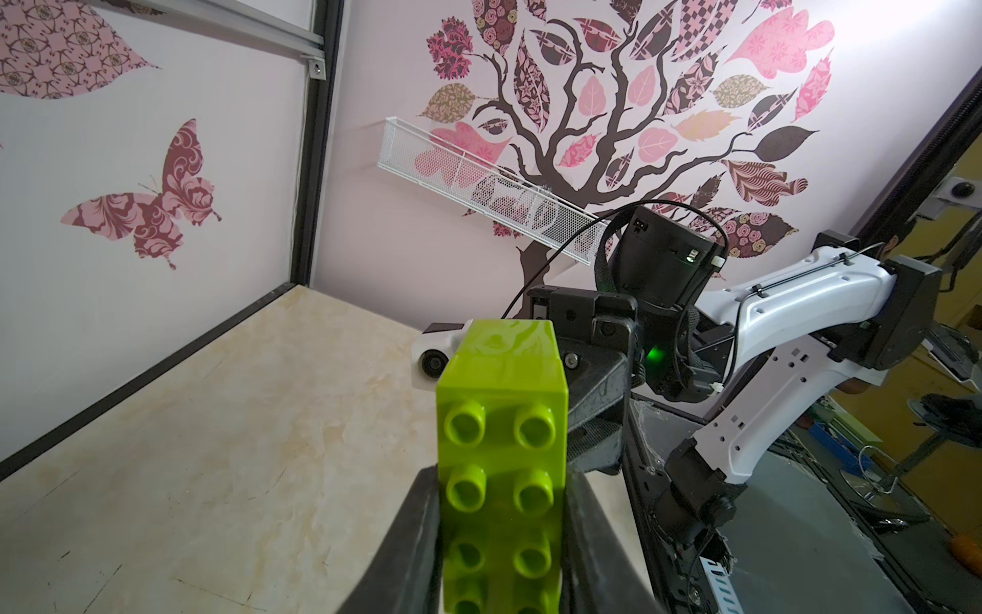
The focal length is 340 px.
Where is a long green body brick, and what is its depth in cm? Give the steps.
Location: (503, 393)
Edges: (438, 467), (565, 467)
Size in the image = 565 - 438 = 127 px
Real size ≈ 3.0 cm
Depth = focal length · real size / size in the image = 340 · 3.0 / 127 = 8.0 cm
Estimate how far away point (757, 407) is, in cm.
45.1
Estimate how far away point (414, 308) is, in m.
0.81
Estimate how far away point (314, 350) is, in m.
0.61
